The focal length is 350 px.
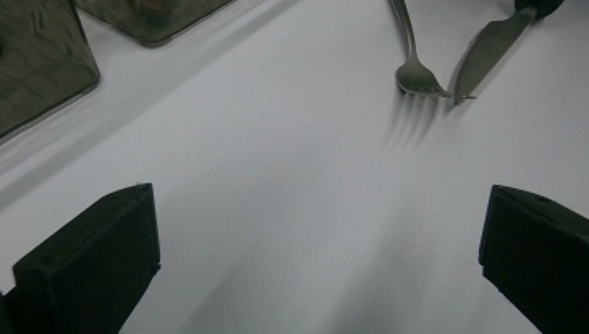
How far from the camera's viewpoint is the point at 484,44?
0.764 feet

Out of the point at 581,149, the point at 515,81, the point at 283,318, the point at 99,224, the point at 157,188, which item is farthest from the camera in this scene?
the point at 515,81

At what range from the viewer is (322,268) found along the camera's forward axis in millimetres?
131

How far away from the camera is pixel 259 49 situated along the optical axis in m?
0.208

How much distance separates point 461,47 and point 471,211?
0.419ft

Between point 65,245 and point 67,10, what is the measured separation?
12.7 cm

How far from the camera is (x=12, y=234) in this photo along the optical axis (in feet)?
0.414

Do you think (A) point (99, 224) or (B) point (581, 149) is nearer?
(A) point (99, 224)

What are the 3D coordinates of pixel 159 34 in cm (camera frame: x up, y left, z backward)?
(7.3, 7.5, -19.5)

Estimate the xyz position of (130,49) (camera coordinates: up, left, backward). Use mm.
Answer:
(66, 92, -196)

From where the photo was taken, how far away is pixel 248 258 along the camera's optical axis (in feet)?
0.428

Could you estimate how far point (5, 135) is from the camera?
0.490 feet

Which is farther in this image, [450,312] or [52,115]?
[52,115]

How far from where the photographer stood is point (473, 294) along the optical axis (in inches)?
5.14

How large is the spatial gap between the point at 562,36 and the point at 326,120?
7.85 inches

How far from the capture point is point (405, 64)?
0.212 metres

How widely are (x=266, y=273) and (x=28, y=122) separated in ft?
0.417

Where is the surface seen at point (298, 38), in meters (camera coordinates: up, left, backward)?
(0.079, -0.002, -0.219)

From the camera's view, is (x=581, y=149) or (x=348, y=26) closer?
(x=581, y=149)

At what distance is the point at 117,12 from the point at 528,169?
22.8 centimetres

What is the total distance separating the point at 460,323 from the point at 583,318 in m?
0.066

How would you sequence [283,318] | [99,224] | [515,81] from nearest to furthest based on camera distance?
[99,224]
[283,318]
[515,81]

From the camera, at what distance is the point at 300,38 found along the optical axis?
0.219 metres
